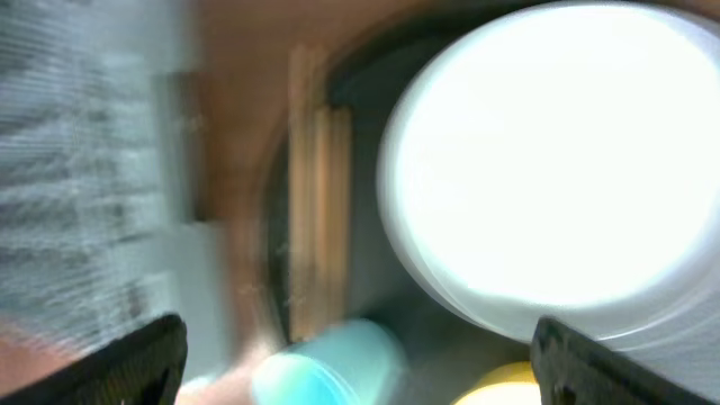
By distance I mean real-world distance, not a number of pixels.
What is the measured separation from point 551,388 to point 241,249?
29.9cm

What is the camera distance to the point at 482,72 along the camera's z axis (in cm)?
22.3

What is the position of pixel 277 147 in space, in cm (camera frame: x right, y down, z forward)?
(-6.7, -4.5, 30.6)

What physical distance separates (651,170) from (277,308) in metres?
0.288

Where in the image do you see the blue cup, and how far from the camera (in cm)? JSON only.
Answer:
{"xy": [327, 366], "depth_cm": 23.5}

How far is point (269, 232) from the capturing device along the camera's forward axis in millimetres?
319

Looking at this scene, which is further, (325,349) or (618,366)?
(325,349)

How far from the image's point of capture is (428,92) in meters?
0.239

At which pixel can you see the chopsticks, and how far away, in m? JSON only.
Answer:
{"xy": [316, 191], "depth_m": 0.293}

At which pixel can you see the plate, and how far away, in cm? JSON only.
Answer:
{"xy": [563, 159], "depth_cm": 21.3}

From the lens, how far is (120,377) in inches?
2.76

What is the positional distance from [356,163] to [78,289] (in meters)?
0.386

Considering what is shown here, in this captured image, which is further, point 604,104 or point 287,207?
point 287,207

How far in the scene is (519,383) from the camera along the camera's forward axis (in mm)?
220

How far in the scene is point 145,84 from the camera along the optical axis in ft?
1.129

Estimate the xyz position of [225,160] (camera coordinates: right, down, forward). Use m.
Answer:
(-0.121, -0.038, 0.335)

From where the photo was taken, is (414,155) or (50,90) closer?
(414,155)

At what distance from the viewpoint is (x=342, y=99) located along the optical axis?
27.3 centimetres

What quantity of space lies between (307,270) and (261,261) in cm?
4.9

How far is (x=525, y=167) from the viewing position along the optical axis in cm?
22.2
